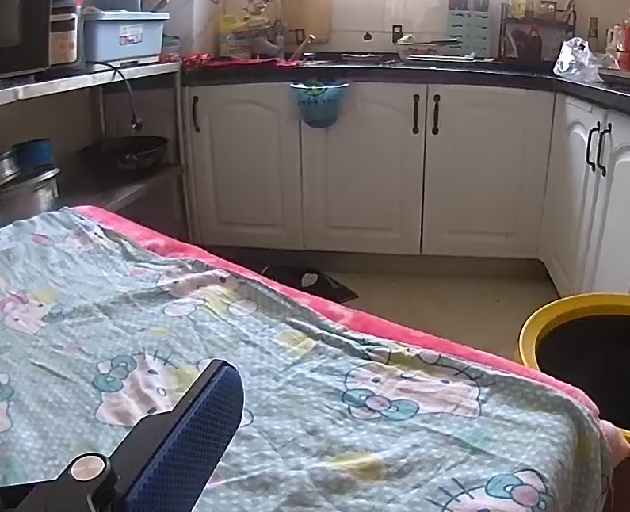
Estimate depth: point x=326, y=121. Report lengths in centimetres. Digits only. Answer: 150.3
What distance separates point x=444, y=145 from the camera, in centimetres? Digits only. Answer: 150.4
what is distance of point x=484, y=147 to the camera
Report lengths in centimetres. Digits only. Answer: 147.7
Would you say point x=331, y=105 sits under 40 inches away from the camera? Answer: no
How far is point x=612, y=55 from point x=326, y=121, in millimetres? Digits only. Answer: 1081
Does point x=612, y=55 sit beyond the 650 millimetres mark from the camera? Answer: yes
